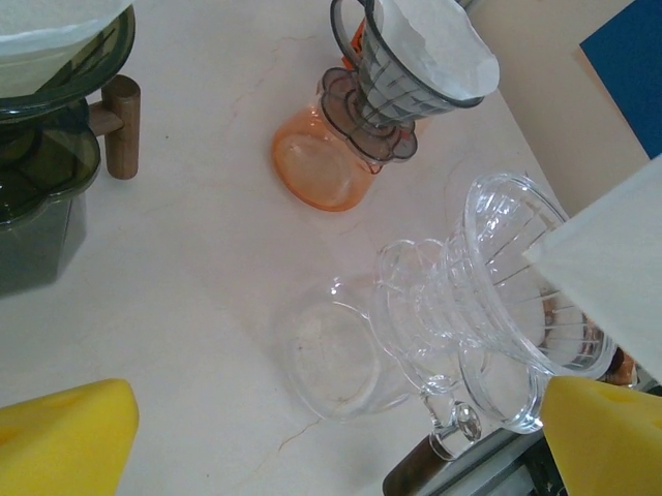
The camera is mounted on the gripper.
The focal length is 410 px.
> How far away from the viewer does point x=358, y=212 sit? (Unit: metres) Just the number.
0.413
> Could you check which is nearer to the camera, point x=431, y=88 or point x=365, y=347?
point x=431, y=88
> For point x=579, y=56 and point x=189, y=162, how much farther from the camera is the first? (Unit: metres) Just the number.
0.358
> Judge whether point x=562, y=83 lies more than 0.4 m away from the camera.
yes
